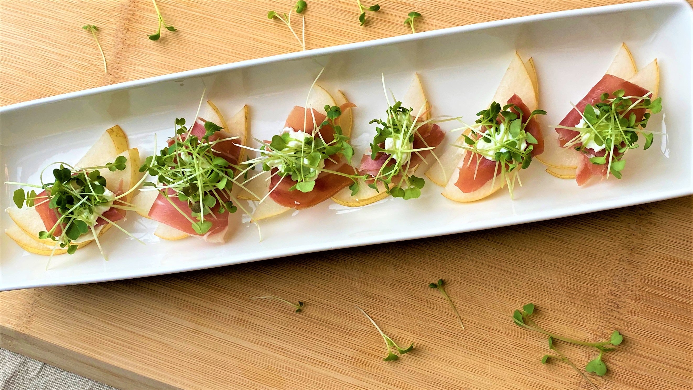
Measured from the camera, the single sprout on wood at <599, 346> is 24 cm away.
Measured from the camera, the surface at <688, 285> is 24 cm away.
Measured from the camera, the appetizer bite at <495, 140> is 23 cm away.
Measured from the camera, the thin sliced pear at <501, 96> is 25 cm away.
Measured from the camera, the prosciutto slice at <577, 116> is 24 cm away.
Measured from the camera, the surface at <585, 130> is 23 cm away.
